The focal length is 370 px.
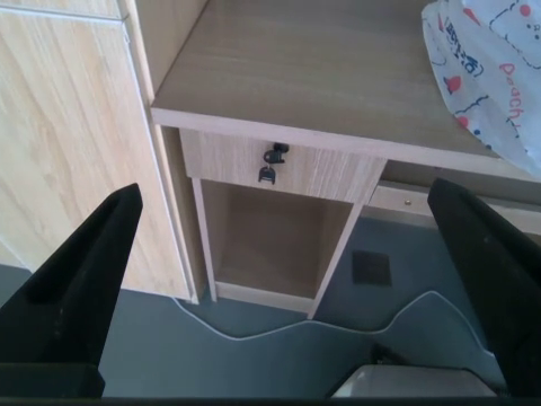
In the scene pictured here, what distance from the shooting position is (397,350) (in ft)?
3.402

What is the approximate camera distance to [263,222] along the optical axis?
43.18 inches

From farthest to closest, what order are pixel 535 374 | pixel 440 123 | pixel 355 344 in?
pixel 355 344, pixel 440 123, pixel 535 374

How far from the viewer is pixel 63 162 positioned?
1.958 ft

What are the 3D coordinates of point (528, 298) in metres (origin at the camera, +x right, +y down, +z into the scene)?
(0.058, 0.022, 0.086)

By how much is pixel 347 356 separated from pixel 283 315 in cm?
20.7

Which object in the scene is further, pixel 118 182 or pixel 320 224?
pixel 320 224

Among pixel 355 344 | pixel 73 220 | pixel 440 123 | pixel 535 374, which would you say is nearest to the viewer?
pixel 535 374

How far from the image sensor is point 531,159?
0.431 metres

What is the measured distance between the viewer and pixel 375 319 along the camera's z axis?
1079 mm

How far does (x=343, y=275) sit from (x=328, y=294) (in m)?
0.083

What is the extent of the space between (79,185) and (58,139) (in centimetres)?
11.0

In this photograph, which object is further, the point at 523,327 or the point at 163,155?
the point at 163,155

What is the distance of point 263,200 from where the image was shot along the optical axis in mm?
1146

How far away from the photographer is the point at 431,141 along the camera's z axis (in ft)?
1.551

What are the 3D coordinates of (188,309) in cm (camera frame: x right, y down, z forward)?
(-24.4, 31.6, 107.3)

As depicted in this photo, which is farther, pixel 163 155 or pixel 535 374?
pixel 163 155

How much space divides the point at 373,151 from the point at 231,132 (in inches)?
7.26

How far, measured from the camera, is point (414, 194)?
554 mm

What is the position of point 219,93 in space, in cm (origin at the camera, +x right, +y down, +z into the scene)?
(-7.1, -15.0, 50.2)

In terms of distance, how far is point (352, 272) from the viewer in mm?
1136

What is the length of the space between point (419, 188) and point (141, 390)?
84.8 cm

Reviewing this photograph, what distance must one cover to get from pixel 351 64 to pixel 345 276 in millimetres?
740
